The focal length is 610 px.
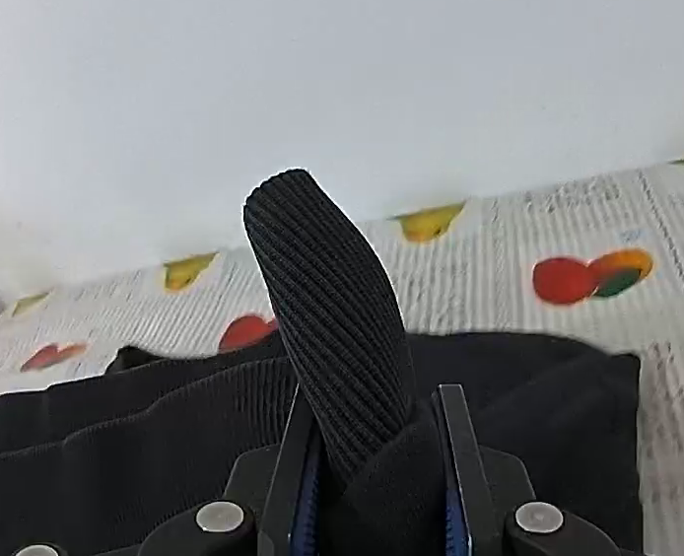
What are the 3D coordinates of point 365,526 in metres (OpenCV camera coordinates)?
(0.003, 0.040, 0.092)

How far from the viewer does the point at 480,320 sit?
1.366ft

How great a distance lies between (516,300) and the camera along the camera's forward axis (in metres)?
0.420

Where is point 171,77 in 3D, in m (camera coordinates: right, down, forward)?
(-0.145, -0.167, 0.486)

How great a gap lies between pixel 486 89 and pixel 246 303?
274mm

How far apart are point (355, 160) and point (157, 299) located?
247mm

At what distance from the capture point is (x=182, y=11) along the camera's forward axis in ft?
1.476

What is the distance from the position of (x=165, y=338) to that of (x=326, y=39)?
0.296m

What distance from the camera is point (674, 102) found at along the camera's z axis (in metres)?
0.440

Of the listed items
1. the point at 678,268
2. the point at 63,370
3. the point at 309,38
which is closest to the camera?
the point at 678,268

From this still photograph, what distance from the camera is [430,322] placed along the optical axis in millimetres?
436

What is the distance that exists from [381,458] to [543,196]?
451 mm

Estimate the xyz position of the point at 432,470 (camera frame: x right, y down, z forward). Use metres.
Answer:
(0.014, 0.032, 0.097)

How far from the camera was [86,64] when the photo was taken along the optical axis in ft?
1.596

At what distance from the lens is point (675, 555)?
0.779 ft

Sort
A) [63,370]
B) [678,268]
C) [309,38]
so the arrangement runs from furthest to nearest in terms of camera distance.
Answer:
[63,370], [309,38], [678,268]

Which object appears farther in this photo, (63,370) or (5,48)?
(63,370)

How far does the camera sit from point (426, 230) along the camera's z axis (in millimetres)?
529

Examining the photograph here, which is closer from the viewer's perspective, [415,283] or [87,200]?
[415,283]

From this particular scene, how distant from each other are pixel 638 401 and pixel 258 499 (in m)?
0.291

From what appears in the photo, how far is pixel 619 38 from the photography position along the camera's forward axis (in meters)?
0.416

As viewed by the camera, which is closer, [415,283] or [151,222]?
[415,283]

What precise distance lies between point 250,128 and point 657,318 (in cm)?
35.3
